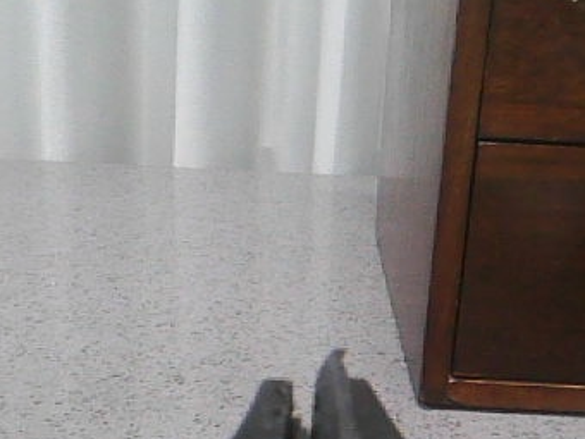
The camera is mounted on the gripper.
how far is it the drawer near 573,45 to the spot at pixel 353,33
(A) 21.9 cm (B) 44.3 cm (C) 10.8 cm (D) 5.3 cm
B
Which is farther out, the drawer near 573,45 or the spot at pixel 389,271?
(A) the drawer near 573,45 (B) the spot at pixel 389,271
B
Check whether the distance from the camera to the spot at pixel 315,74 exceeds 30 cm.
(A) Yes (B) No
A
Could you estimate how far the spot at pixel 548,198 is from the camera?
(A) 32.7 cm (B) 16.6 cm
A
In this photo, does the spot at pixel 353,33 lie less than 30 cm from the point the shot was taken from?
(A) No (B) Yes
A
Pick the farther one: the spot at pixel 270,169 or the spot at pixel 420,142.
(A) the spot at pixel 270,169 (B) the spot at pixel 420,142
A
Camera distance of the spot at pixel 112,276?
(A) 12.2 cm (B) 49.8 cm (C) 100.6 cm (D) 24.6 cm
B
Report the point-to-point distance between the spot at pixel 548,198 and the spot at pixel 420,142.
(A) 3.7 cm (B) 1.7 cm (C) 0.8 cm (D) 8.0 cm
D
